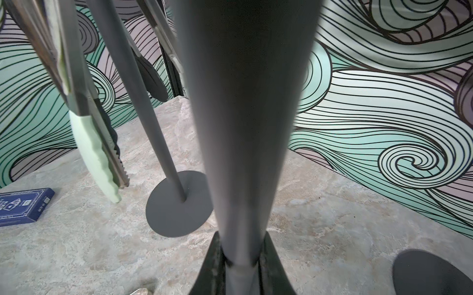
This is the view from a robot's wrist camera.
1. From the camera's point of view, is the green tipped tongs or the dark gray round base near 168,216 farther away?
dark gray round base
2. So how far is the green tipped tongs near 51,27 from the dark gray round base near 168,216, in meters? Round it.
0.30
